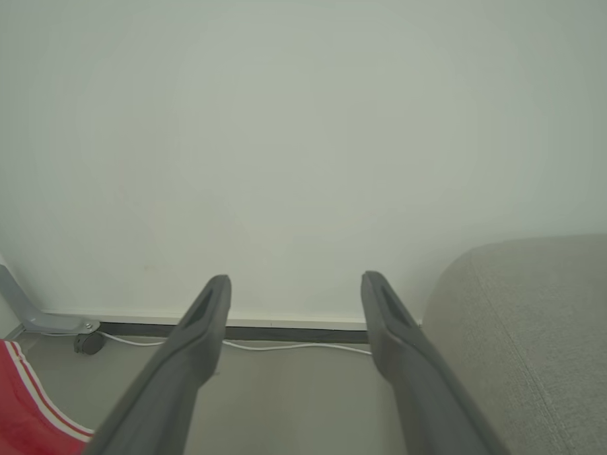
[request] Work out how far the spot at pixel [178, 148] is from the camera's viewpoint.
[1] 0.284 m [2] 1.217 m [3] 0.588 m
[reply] 3
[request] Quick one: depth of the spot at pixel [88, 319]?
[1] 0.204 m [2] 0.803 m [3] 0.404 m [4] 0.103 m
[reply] 2
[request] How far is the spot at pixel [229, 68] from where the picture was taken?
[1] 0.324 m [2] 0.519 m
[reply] 2
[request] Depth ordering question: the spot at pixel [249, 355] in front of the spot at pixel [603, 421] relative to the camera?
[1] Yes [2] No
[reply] 2
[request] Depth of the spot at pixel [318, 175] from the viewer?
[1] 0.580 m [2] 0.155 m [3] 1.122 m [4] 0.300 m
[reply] 1
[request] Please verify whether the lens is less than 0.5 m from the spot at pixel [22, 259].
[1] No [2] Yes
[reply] 1
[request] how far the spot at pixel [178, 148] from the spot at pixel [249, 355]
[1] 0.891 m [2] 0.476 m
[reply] 2
